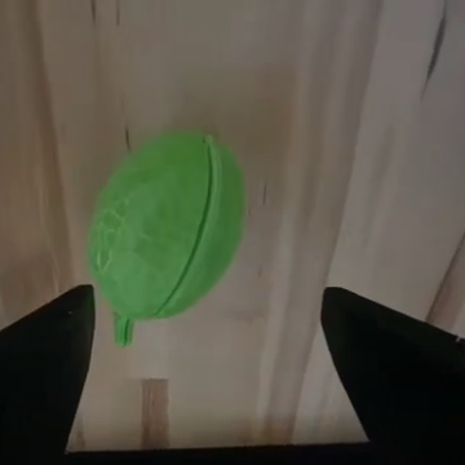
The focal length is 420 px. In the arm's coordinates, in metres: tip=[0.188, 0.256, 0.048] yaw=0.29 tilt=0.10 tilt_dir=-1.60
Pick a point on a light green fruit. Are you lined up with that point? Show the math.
Light green fruit: at (165, 222)
Where the gripper would land: (209, 268)
Offset right in the picture ≈ -0.013 m
Offset up in the picture ≈ 0.014 m
Picture right, in the arm's axes = (cos(yaw), sin(yaw)) = (cos(0.29), sin(0.29)) = (0.958, 0.286)
Picture up, in the arm's axes = (-sin(yaw), cos(yaw)) = (-0.286, 0.958)
Move = offset right × picture right + offset up × picture up = -0.013 × (0.958, 0.286) + 0.014 × (-0.286, 0.958) = (-0.016, 0.010) m
Goal = tip + move = (0.188, 0.256) + (-0.016, 0.010) = (0.172, 0.266) m
Distance to move = √((-0.016)² + 0.010²) = 0.019 m
Lined up (within 0.02 m)? 0.019 < 0.02, so yes
